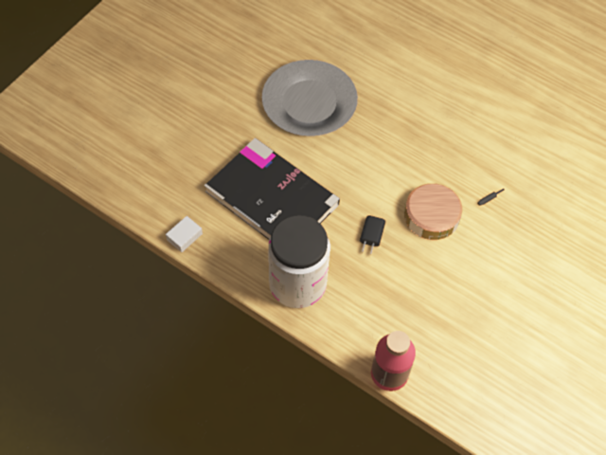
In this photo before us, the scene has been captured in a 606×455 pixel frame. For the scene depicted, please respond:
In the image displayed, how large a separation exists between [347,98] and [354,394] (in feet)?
2.728

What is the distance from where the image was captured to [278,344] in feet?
7.182

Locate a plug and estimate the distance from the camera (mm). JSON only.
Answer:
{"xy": [372, 231], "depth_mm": 1416}

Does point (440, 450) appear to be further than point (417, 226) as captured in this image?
Yes

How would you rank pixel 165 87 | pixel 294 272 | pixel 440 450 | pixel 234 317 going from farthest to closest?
pixel 234 317 → pixel 440 450 → pixel 165 87 → pixel 294 272

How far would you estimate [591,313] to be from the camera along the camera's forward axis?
1374 mm

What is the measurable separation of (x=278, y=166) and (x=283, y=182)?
31 millimetres

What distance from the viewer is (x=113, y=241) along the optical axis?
2.317m

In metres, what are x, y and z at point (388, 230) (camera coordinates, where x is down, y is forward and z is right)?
(0.005, 1.437, 0.131)

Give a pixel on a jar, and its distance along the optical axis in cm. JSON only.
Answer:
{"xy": [298, 261], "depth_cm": 125.6}

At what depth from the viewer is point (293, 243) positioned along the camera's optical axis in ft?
4.165

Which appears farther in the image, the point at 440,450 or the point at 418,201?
the point at 440,450

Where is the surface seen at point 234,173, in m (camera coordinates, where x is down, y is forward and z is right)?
(-0.083, 1.461, -0.106)

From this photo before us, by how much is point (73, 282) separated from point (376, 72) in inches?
40.42

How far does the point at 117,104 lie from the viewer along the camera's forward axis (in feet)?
5.072

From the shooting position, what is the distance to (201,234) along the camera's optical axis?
142.5 cm

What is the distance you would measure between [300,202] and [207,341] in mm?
839

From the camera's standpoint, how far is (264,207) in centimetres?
143.2

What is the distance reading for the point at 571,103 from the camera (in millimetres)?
1566
